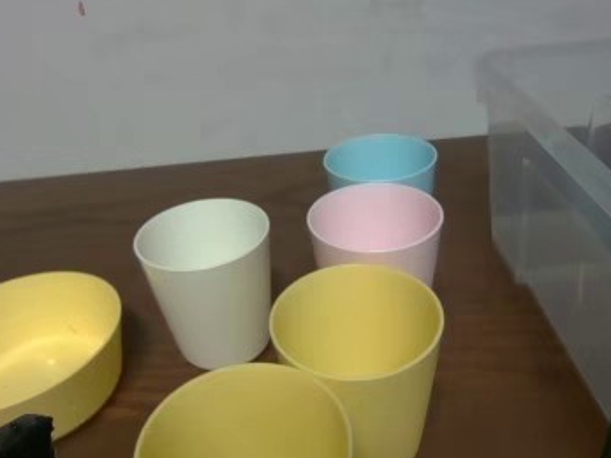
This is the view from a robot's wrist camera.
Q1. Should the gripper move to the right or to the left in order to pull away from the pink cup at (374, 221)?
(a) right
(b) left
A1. (b) left

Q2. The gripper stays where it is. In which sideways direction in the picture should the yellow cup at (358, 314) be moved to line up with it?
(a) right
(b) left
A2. (b) left

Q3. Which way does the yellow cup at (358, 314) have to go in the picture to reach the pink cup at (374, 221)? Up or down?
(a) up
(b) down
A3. (a) up

